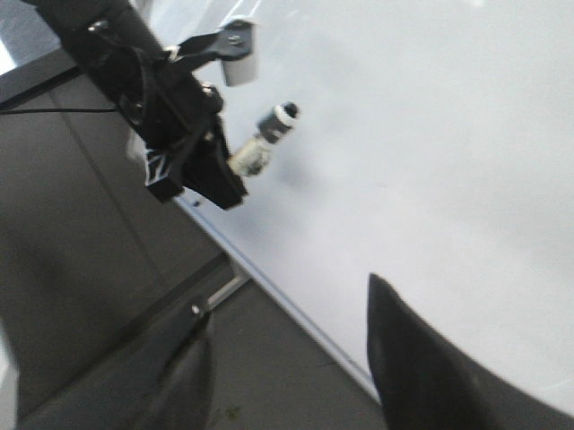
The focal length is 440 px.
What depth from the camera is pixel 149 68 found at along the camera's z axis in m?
0.306

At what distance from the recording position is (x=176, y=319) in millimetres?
96

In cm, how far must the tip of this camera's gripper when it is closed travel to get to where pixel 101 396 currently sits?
5.6

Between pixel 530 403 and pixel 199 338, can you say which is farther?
pixel 199 338

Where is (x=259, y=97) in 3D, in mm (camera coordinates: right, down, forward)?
(-30, -133, 546)

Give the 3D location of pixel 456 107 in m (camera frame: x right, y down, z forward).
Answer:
(0.143, -0.081, 0.369)

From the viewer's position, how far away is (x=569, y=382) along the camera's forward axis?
12.81 inches

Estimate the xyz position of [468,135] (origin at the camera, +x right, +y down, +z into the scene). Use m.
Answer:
(0.151, -0.057, 0.364)

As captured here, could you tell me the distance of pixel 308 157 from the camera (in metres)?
0.499

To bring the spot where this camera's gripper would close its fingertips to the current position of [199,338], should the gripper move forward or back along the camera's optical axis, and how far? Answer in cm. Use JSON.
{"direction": "back", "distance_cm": 2.2}

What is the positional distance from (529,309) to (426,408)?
320 millimetres

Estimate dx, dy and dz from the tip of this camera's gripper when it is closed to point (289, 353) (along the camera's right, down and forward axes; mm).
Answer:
(11, 378, 1102)

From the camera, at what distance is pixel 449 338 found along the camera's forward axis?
39.3 cm

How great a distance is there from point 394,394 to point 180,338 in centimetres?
4.5

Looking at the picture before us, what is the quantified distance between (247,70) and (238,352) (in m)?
1.058

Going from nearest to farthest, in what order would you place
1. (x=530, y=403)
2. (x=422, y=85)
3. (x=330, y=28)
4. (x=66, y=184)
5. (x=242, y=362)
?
(x=530, y=403)
(x=422, y=85)
(x=330, y=28)
(x=66, y=184)
(x=242, y=362)

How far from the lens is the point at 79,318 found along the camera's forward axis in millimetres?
1178

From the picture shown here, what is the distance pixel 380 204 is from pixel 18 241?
93.1cm

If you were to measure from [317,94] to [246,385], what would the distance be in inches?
36.45

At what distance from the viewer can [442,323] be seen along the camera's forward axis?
397mm

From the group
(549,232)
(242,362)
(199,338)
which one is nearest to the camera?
(199,338)

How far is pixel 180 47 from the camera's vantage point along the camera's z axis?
1.056ft

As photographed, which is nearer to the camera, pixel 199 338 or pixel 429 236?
pixel 199 338

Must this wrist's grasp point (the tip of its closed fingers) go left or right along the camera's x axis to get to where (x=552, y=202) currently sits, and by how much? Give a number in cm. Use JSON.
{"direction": "right", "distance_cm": 19.2}

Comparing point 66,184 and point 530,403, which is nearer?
point 530,403

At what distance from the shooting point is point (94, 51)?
30.2cm

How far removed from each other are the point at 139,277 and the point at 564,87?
1150 millimetres
